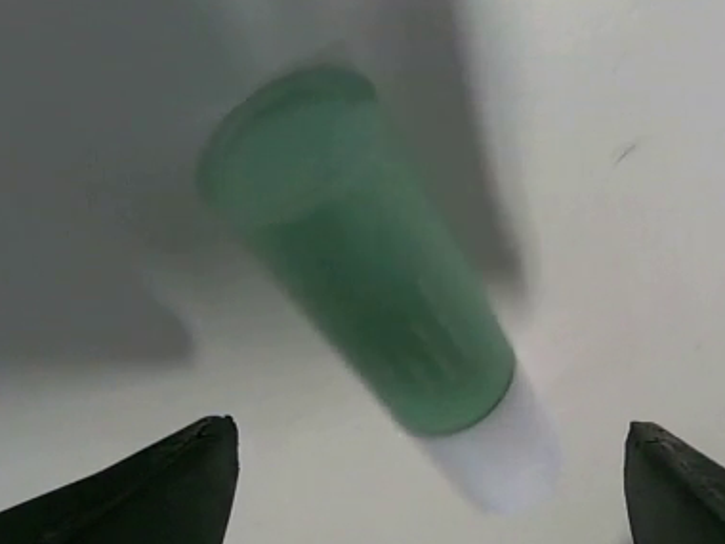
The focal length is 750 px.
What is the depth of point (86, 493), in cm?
10.3
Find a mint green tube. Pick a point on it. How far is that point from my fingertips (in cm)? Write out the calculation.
Where the fingertips would meet: pixel (426, 437), depth ≈ 14.9 cm
Mint green tube: pixel (369, 279), depth ≈ 13.9 cm
Ahead = object depth - fingertip depth = 13.9 - 14.9 = -1.0 cm
Right of the fingertips ≈ -1.0 cm
Down from the fingertips ≈ -3.0 cm
Total distance = sqrt(ahead^2 + right^2 + down^2) = sqrt((-1.0)^2 + (-1.0)^2 + (-3.0)^2) = 3.3 cm
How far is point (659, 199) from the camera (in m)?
0.163
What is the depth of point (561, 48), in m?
0.130
